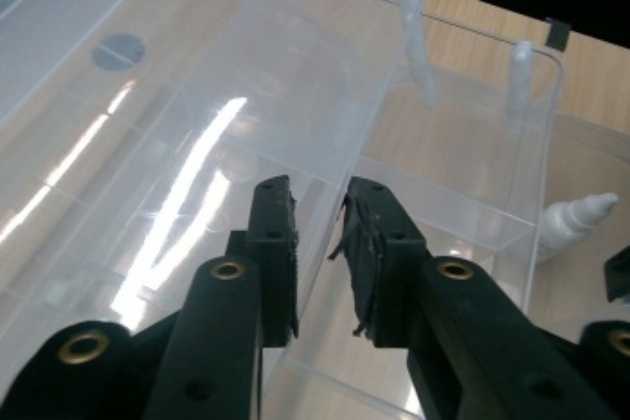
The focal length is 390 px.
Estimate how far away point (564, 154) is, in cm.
35.3
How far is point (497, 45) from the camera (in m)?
0.41
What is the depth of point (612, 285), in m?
0.23
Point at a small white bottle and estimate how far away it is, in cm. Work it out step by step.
Location: (575, 220)
Edge pixels: (562, 202), (582, 238)
Size in the image = √((582 - 562)² + (238 - 202)²) = 41 px
Physical size ≈ 2.6 cm
Depth = focal length · physical size / size in the image = 390 · 2.6 / 41 = 24.7 cm
